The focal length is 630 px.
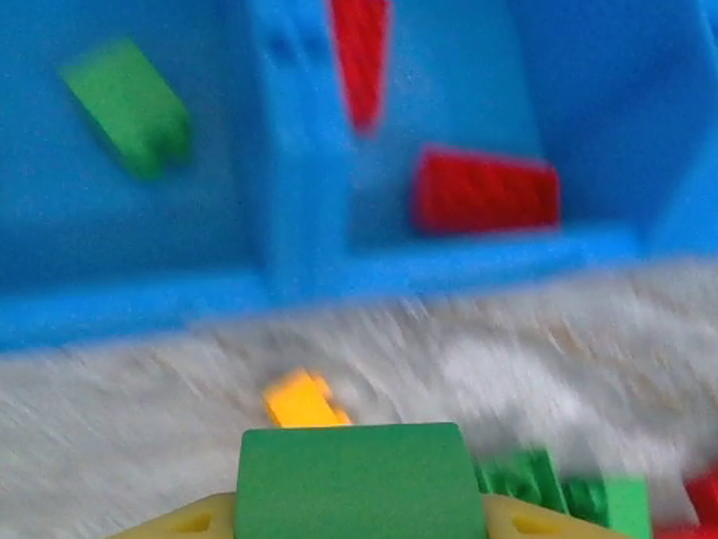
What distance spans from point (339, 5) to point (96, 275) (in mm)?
163

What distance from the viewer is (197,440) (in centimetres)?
25.8

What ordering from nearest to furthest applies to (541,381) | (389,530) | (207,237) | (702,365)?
1. (389,530)
2. (207,237)
3. (541,381)
4. (702,365)

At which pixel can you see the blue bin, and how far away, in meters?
(56, 311), 0.206 meters

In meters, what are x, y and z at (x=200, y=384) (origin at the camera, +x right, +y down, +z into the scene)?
(-0.067, 0.049, 0.263)

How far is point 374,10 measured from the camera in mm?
297

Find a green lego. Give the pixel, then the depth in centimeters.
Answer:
[357,488], 7.6 centimeters

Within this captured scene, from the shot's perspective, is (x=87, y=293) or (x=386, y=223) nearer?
(x=87, y=293)

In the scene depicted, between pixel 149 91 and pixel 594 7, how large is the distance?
19.1 cm

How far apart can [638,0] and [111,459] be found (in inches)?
10.87

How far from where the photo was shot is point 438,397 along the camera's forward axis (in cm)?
28.4

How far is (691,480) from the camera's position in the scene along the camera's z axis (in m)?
0.30

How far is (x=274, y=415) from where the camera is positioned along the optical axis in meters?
0.24

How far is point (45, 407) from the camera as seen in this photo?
9.77 inches

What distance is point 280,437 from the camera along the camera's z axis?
0.08 metres

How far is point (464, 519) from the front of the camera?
7.4cm

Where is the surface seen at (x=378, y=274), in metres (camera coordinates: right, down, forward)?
(0.007, 0.002, 0.231)

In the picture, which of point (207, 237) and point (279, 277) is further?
point (207, 237)

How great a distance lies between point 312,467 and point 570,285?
0.847 feet
